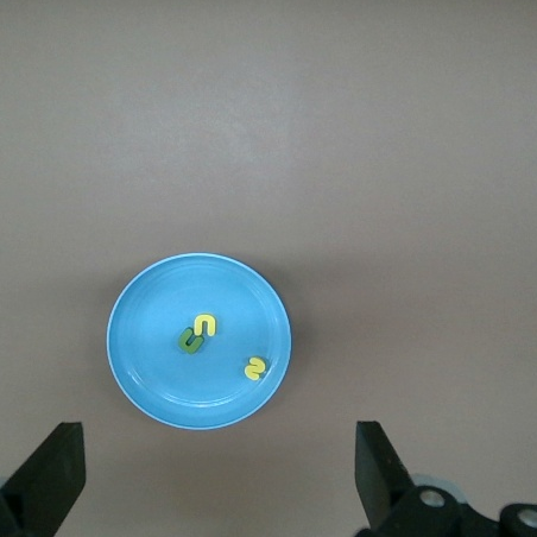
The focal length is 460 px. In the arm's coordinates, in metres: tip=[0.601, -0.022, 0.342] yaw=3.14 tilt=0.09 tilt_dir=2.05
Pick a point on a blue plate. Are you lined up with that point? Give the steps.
Blue plate: pixel (201, 389)
Going straight down, the gripper lands at: (228, 264)
Error right in the picture: about -0.036 m
Error up in the picture: about -0.145 m
Picture right, in the arm's axes = (cos(yaw), sin(yaw)) = (cos(3.14), sin(3.14)) = (-1.000, 0.002)
Picture up, in the arm's axes = (-sin(yaw), cos(yaw)) = (-0.002, -1.000)
Move = error right * picture right + error up * picture up = -0.036 * (-1.000, 0.002) + (-0.145) * (-0.002, -1.000) = (0.036, 0.145) m
Target = tip + move = (0.601, -0.022) + (0.036, 0.145) = (0.637, 0.123) m
Length of the move = sqrt(0.036^2 + 0.145^2) = 0.149 m
Lined up (within 0.02 m)? 0.149 >= 0.02, so no
